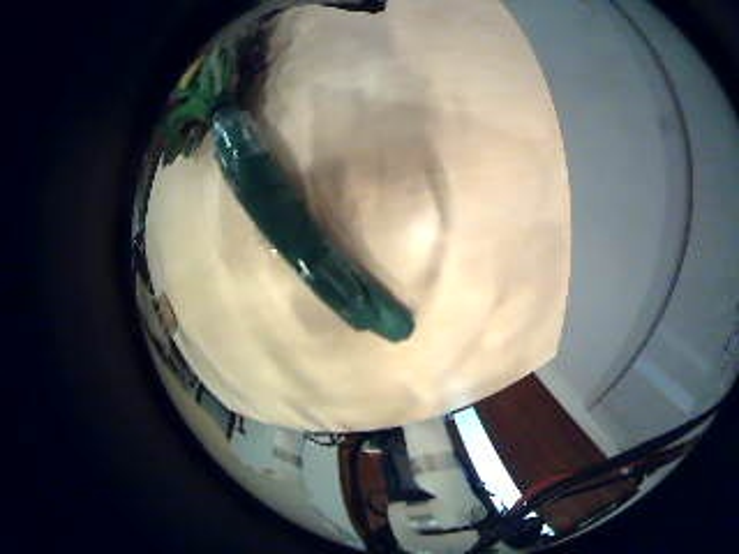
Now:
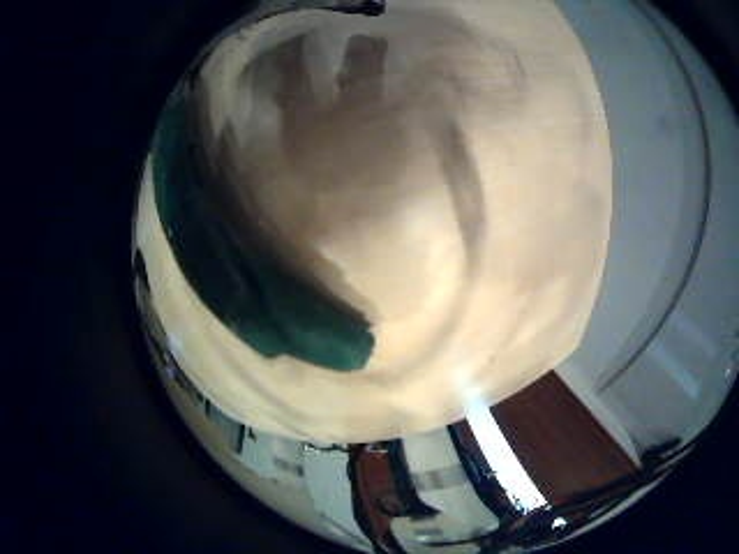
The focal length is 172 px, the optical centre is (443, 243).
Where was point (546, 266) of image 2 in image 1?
[512, 287]
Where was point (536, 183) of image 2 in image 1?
[505, 242]
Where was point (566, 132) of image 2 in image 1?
[529, 209]
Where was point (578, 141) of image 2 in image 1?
[538, 212]
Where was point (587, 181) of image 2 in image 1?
[544, 235]
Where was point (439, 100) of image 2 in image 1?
[456, 205]
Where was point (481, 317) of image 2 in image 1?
[471, 315]
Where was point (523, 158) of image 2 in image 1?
[497, 230]
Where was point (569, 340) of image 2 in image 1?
[542, 346]
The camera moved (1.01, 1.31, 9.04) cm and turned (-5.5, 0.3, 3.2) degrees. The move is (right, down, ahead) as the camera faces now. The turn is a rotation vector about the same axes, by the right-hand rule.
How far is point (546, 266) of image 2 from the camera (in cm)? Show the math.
In image 1: (512, 287)
Lens distortion: too large to triangulate
Depth ~ 12.0 cm
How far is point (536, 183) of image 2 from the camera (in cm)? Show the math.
In image 1: (505, 242)
Lens distortion: too large to triangulate
Depth ~ 9.3 cm
